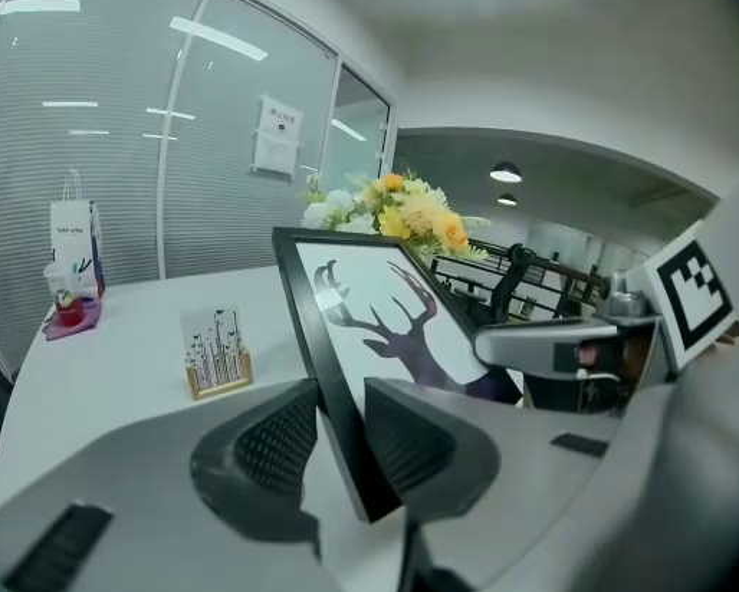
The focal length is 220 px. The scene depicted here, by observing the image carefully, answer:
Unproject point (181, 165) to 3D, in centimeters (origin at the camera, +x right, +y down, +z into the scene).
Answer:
(-97.9, -67.2, 76.0)

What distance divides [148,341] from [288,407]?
0.490 metres

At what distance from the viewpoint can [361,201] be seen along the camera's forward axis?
327 mm

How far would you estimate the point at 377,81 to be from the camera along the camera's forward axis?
160.8 centimetres

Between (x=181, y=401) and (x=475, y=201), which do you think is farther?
(x=475, y=201)

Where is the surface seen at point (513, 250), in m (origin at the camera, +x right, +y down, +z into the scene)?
(1.088, -0.312, 1.475)

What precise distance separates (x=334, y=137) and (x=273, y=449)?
83.62 inches

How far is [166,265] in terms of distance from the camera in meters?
0.891

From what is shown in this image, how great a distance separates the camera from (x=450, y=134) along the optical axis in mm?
2018

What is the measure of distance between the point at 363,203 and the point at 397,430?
1.042 ft

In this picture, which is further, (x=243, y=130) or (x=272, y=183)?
(x=272, y=183)

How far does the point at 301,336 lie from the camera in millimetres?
125

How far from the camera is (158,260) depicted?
0.844 metres

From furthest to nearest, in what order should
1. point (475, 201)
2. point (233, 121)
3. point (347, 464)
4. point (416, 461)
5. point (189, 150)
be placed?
point (475, 201)
point (233, 121)
point (189, 150)
point (347, 464)
point (416, 461)

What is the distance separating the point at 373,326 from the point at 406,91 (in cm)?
314.5

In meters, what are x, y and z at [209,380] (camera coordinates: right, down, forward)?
(-0.247, 0.141, 0.280)

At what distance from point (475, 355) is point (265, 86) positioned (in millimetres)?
1707

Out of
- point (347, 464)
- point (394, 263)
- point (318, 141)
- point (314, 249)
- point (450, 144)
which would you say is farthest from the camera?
point (450, 144)

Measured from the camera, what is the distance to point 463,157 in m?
3.839

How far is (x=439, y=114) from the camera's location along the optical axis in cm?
188.9

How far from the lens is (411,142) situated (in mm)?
3733

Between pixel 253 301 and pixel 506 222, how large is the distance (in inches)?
197.33

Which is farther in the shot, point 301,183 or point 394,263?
point 301,183
